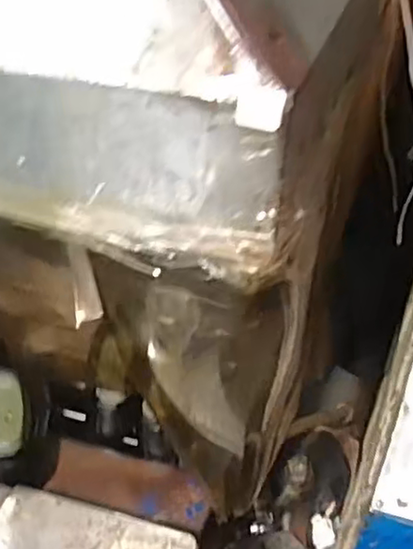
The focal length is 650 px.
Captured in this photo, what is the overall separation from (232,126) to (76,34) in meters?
0.132

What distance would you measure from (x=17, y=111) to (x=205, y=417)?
37.3 cm

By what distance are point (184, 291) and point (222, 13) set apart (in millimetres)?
245

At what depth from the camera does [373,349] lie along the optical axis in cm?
174.1

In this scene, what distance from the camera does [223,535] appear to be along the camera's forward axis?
95.8cm

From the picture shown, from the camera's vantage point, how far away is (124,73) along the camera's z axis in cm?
52.5

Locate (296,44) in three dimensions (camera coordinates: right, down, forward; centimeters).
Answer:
(6.7, -16.5, 54.3)

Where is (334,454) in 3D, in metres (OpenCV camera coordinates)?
(0.247, 0.349, 1.214)

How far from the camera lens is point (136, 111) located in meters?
0.538

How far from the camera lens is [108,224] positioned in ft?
2.014

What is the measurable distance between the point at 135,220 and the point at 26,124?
0.116m

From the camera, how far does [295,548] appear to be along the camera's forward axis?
1058 mm

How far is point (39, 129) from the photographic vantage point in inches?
22.54

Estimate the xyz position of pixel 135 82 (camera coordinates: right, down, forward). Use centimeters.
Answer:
(-5.3, -13.4, 52.5)

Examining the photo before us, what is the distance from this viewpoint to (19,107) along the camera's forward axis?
1.854ft

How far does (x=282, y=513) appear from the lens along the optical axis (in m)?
1.150

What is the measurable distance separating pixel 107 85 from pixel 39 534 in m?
0.438

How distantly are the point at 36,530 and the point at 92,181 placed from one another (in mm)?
361
